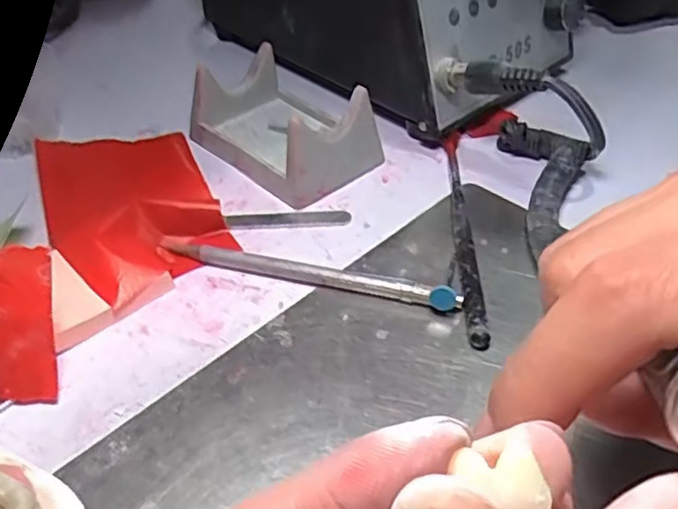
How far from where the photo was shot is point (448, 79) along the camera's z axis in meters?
0.351

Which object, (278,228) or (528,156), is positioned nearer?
(278,228)

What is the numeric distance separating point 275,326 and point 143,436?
0.225 feet

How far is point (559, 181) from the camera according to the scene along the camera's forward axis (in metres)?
0.323

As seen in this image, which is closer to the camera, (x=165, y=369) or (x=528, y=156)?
(x=165, y=369)

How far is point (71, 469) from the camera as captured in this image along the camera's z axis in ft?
0.744

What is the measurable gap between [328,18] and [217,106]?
90 mm

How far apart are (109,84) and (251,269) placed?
219 millimetres

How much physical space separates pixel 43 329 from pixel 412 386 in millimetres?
141

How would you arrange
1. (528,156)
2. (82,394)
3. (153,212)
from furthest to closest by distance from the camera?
(528,156) → (153,212) → (82,394)

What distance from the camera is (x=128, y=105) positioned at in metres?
0.420

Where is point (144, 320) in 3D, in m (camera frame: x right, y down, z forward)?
(-0.083, 0.028, 0.280)

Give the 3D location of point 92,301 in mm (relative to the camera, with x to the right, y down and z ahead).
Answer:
(-105, 20, 278)

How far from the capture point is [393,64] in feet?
1.205

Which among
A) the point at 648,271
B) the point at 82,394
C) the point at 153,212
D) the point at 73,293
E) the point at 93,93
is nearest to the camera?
the point at 648,271

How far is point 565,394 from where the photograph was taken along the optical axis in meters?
0.114

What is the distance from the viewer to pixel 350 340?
0.880 feet

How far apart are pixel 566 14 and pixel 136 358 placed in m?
0.321

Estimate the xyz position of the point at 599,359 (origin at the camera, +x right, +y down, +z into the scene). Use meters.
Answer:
(0.044, 0.018, 0.112)

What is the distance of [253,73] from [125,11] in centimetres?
22.3

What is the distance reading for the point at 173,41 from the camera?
50.0cm

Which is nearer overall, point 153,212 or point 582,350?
point 582,350

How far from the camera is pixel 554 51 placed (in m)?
0.422
